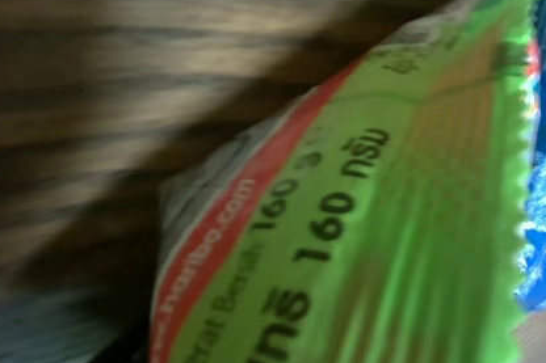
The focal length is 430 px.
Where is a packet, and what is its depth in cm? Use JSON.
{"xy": [339, 277], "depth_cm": 5.4}
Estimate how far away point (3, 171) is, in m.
0.067
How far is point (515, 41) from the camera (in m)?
0.079
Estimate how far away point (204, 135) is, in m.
0.085
